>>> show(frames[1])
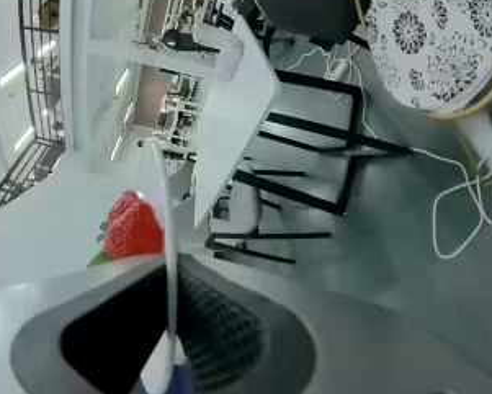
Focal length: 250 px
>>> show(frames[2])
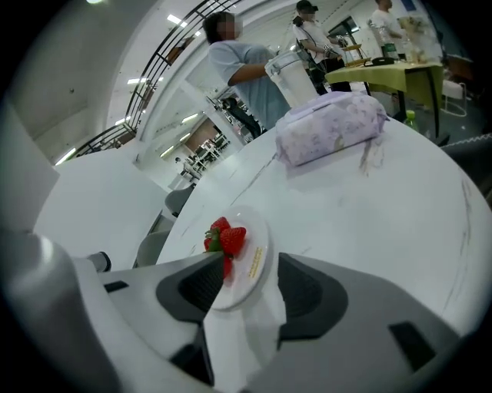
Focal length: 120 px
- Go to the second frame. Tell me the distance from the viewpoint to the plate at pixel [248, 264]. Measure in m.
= 0.13
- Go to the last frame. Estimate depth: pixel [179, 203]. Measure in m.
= 1.52
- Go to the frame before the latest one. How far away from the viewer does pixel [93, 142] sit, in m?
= 4.70
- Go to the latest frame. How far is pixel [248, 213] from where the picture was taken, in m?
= 0.19
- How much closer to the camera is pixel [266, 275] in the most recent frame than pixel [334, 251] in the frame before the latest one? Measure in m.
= 1.29
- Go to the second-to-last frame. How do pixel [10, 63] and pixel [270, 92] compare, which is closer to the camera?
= pixel [270, 92]
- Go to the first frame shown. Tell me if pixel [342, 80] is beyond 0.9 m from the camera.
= yes
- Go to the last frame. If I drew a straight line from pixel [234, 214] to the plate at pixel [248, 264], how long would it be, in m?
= 0.10
